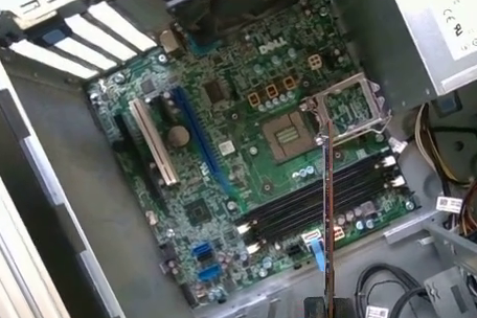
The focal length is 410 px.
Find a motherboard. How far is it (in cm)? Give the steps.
Location: (211, 129)
Endpoints: (135, 192), (376, 88)
Apparent size = √((376 − 135)² + (192 − 88)²) = 262 px
Physical size ≈ 24.6 cm
Distance from the camera = focal length × physical size ÷ apparent size = 410 × 24.6 ÷ 262 = 38.5 cm
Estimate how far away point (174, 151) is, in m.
0.395
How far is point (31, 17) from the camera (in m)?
0.234
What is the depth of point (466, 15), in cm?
25.2
